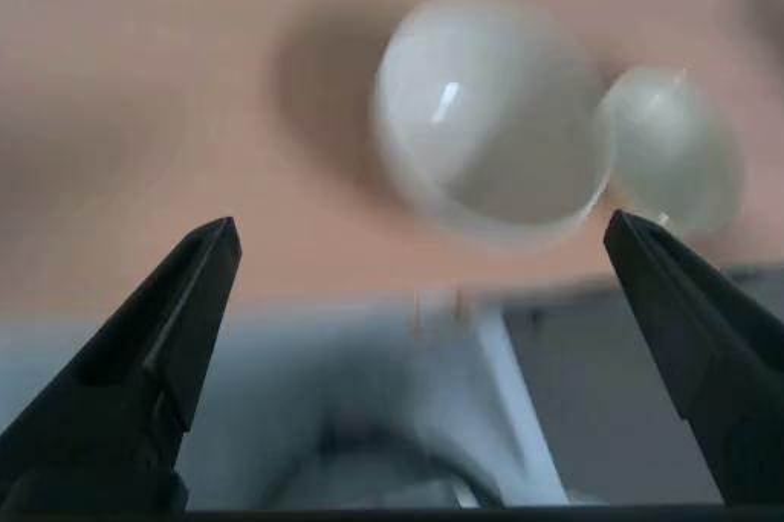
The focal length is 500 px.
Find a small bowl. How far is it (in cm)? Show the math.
Position in the image: (676, 180)
Edge pixels: (655, 69), (686, 236)
Apparent size = √((686 − 655)² + (236 − 69)²) = 170 px
Physical size ≈ 14.0 cm
Depth = focal length × physical size ÷ apparent size = 500 × 14.0 ÷ 170 = 41.2 cm
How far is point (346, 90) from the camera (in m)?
0.330
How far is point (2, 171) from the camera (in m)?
0.250
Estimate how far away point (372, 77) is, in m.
0.340
